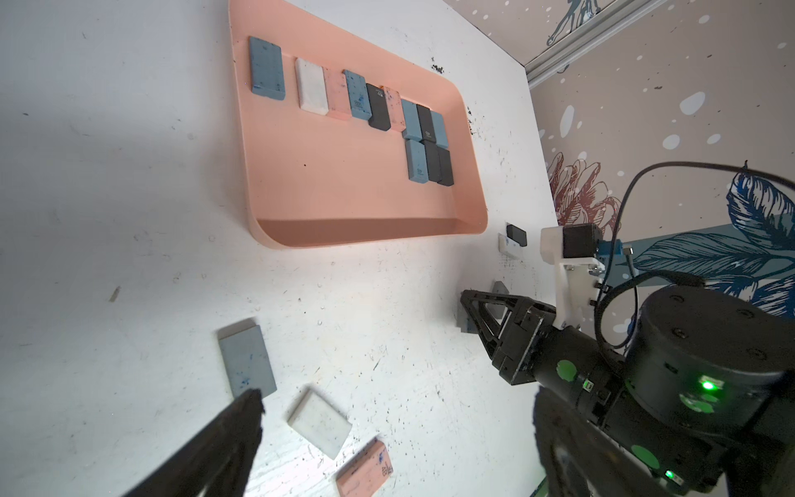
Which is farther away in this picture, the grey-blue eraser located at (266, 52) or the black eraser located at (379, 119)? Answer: the black eraser
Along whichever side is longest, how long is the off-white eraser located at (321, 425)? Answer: 46 millimetres
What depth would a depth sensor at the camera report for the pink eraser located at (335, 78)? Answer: 276 millimetres
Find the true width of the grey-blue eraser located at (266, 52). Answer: 26 millimetres
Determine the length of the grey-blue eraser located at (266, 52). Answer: 46 millimetres
